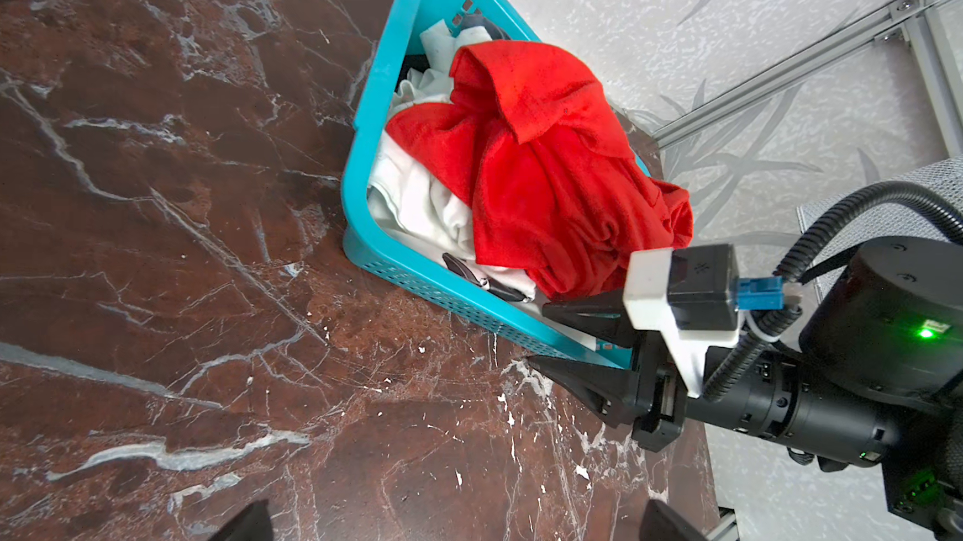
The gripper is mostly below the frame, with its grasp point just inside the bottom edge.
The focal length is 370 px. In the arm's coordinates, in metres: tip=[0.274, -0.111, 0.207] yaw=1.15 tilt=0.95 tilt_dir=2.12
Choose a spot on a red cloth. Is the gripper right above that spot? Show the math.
Red cloth: pixel (525, 146)
Where the gripper would land: (262, 462)
Error right in the picture ≈ 0.101 m
Error up in the picture ≈ 0.185 m
Picture right, in the arm's axes = (cos(yaw), sin(yaw)) = (cos(1.15), sin(1.15)) = (0.408, 0.913)
Picture up, in the arm's axes = (-sin(yaw), cos(yaw)) = (-0.913, 0.408)
Move = error right × picture right + error up × picture up = 0.101 × (0.408, 0.913) + 0.185 × (-0.913, 0.408) = (-0.128, 0.168) m
Target = tip + move = (0.274, -0.111) + (-0.128, 0.168) = (0.146, 0.057) m
Length of the move = √((-0.128)² + 0.168²) = 0.211 m
Lined up (within 0.02 m)? 0.211 ≥ 0.02, so no
